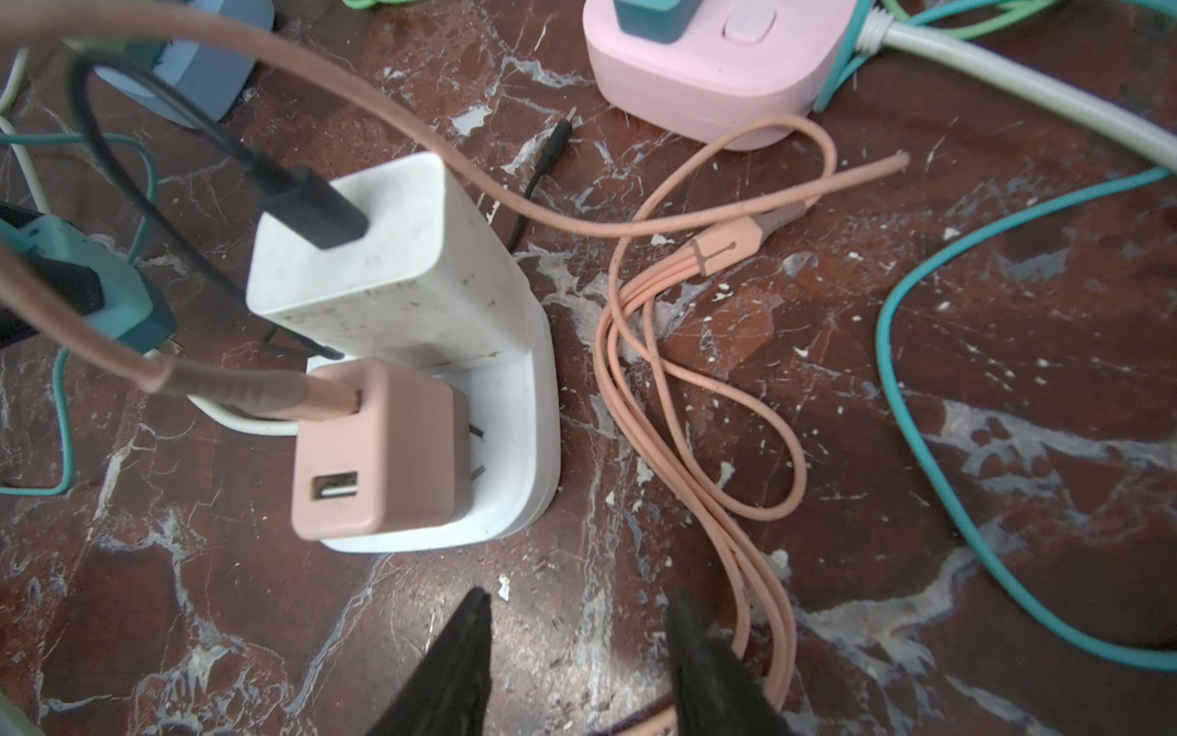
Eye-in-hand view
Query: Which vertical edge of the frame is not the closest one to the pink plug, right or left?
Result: right
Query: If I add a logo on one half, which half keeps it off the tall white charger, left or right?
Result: right
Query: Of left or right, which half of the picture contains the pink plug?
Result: left
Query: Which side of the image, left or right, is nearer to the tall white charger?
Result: left
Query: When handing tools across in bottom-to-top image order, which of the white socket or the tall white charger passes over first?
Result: the white socket
